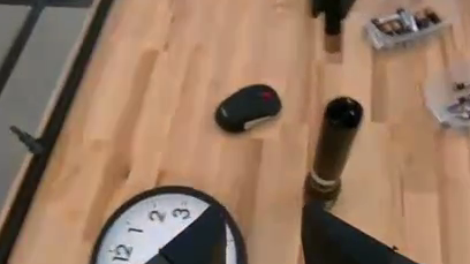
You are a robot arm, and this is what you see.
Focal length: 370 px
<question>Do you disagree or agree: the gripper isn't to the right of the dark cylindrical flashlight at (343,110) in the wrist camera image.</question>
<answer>agree</answer>
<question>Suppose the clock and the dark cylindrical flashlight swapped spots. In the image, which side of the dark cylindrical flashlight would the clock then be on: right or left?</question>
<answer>right</answer>
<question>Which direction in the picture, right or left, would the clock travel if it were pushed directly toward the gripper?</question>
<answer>right</answer>
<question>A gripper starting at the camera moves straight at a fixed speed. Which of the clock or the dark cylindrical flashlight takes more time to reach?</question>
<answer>the clock</answer>
